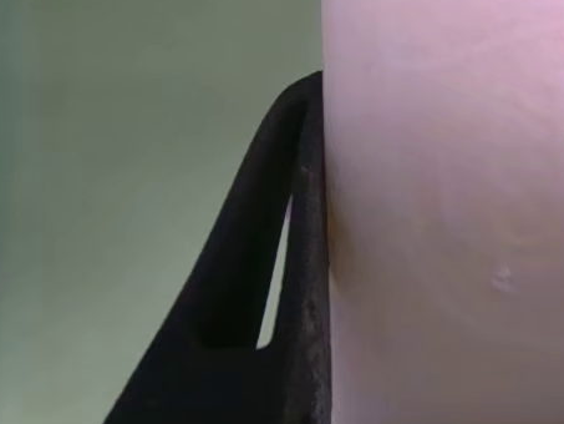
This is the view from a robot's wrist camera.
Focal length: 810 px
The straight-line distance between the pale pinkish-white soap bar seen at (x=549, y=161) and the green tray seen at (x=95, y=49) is 20.1 cm.
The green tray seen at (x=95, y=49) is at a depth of 27.5 cm.
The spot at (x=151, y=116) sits 27.4 cm from the camera.
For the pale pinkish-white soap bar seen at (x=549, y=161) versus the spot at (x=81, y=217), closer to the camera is the pale pinkish-white soap bar seen at (x=549, y=161).
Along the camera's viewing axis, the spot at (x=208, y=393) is 8.5 cm out.
